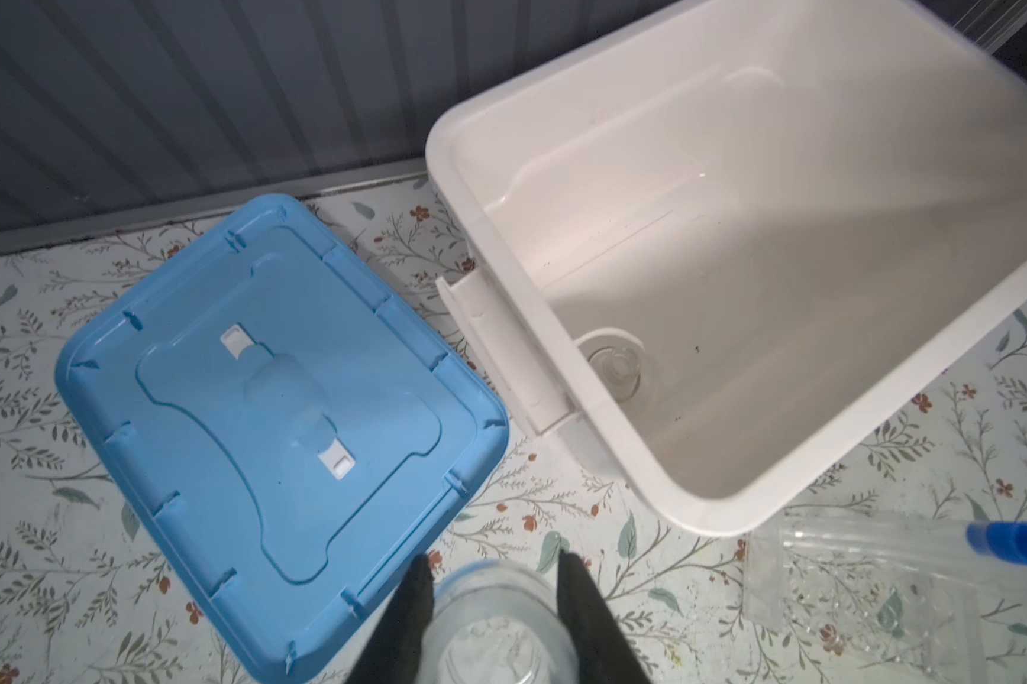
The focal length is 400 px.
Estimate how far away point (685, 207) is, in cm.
40.3
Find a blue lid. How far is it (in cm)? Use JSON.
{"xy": [298, 434], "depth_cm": 32.7}
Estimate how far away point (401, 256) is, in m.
0.389
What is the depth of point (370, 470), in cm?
31.9
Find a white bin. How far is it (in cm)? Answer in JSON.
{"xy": [759, 195], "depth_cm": 38.2}
